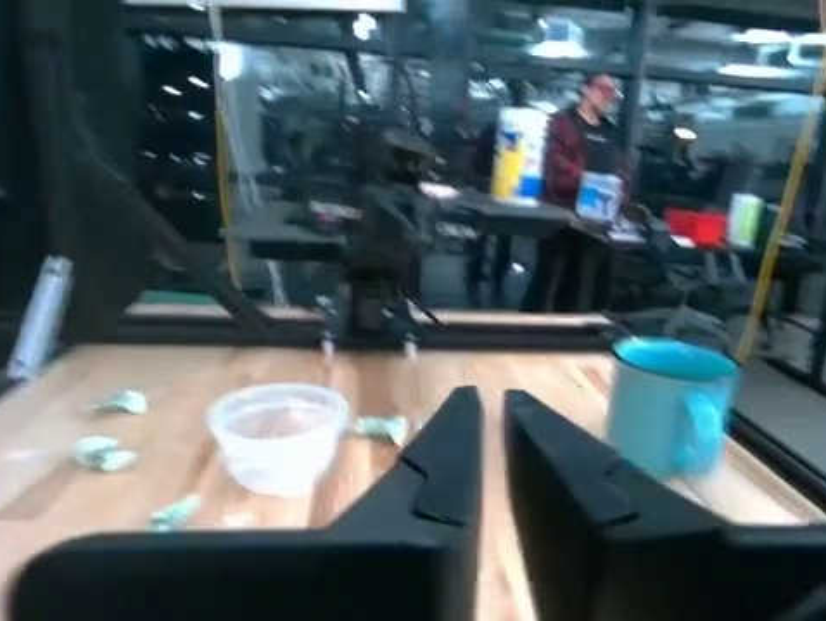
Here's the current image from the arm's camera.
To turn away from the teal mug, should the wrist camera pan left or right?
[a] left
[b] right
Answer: [a] left
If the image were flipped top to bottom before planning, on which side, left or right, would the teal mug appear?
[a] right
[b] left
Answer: [a] right
